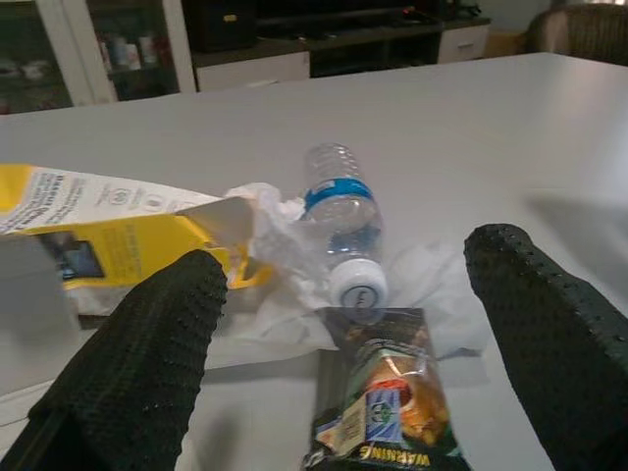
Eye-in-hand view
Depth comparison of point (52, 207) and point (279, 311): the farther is point (52, 207).
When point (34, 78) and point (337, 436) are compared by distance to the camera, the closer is point (337, 436).
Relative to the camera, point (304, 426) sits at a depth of 176 mm.
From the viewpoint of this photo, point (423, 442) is 135 mm away.
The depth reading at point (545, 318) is 72 mm.
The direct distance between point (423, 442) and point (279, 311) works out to 93 mm.
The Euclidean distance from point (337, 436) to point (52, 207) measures 226 mm.
